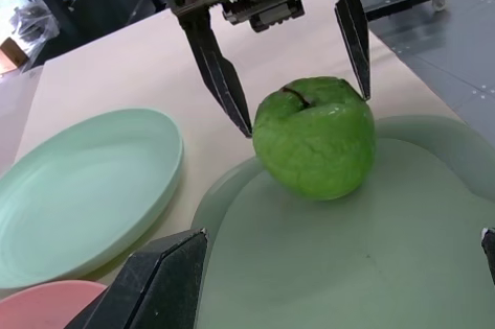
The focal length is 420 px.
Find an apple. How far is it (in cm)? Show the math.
Position in the image: (313, 125)
Edge pixels: (253, 138), (375, 138)
Size in the image = 375 - 253 = 122 px
Real size ≈ 7.0 cm
Depth = focal length · real size / size in the image = 420 · 7.0 / 122 = 24.1 cm
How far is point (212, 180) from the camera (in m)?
0.316
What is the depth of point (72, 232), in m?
0.324
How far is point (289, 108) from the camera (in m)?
0.231
